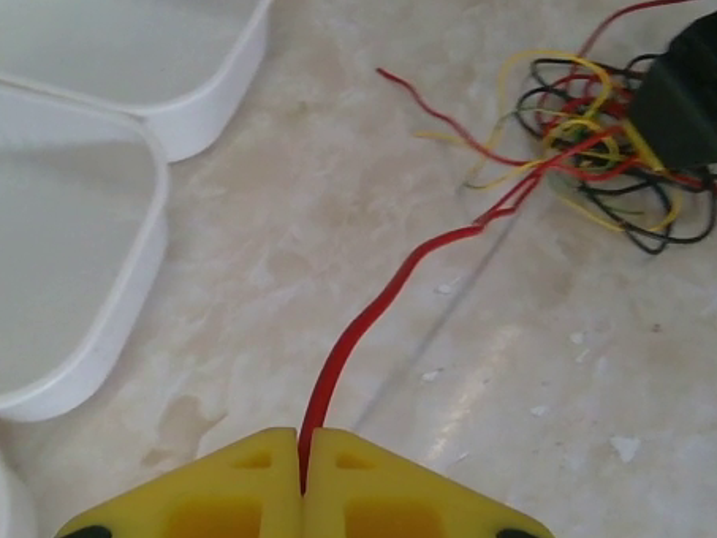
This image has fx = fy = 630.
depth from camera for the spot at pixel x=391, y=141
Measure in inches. 15.7
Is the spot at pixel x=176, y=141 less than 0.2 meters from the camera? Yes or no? no
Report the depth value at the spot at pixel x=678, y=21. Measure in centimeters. 46.9
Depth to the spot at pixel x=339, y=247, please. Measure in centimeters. 35.8
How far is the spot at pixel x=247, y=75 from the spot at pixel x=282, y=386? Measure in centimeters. 20.0
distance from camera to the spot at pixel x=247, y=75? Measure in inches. 15.3
